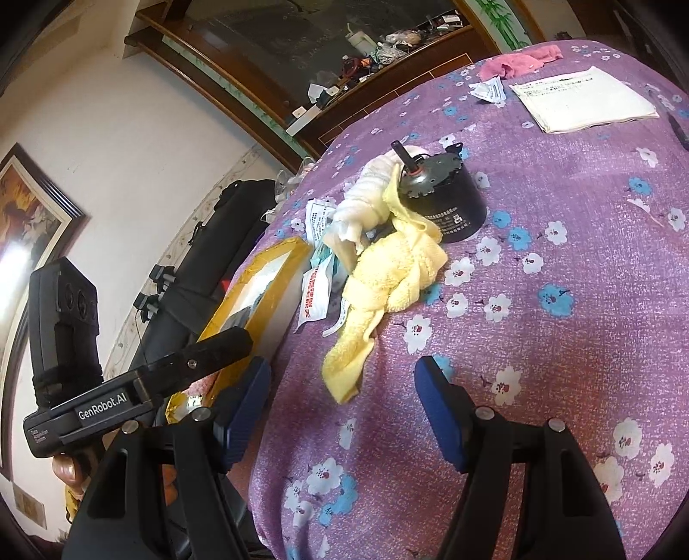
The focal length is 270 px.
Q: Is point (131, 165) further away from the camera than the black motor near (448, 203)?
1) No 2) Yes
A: 2) Yes
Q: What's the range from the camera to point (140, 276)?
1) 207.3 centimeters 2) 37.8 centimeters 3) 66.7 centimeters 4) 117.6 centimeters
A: 4) 117.6 centimeters
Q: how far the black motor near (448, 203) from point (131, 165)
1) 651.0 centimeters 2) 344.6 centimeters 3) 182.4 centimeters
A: 3) 182.4 centimeters
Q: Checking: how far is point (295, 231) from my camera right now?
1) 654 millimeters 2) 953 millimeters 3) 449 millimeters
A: 3) 449 millimeters
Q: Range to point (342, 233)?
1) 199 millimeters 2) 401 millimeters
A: 1) 199 millimeters
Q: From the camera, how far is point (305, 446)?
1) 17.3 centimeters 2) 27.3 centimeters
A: 1) 17.3 centimeters
